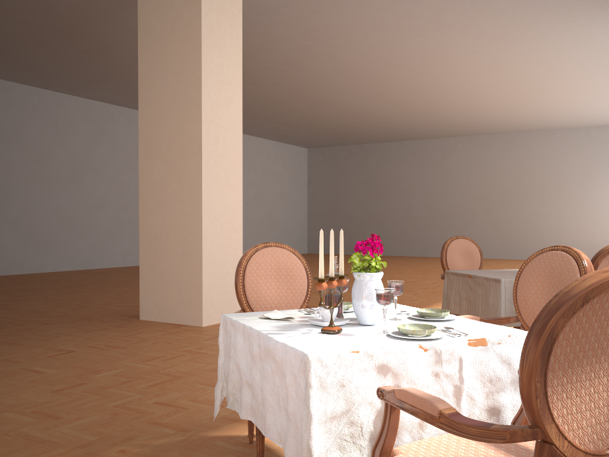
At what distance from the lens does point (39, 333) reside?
5.51 metres

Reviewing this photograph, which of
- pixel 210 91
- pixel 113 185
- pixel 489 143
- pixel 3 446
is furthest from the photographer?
pixel 489 143

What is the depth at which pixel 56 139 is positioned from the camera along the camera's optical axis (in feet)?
43.3

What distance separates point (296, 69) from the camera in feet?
36.8

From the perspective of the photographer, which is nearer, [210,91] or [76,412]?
[76,412]

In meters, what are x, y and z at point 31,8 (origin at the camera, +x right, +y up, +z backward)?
(-3.75, 3.02, -8.21)

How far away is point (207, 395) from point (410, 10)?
6.48m

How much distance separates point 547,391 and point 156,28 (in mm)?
5980

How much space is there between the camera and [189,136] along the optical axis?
597cm

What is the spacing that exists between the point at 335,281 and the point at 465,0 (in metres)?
7.07

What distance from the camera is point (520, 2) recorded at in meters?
7.84

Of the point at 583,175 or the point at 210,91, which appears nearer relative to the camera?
the point at 210,91

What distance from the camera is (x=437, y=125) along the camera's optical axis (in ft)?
56.7

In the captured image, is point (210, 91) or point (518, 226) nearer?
point (210, 91)

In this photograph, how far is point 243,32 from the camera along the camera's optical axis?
9125 mm

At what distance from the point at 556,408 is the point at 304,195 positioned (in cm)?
2111

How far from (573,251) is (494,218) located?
1713cm

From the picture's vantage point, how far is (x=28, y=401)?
3.37 metres

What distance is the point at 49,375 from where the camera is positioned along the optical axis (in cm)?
396

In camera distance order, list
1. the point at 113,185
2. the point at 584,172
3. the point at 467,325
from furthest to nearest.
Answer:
1. the point at 584,172
2. the point at 113,185
3. the point at 467,325

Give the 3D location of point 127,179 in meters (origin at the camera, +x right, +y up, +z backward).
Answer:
(-4.46, 1.24, -14.92)

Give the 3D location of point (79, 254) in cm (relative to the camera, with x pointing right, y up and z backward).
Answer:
(-522, -61, -1370)

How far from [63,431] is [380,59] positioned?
8972 mm
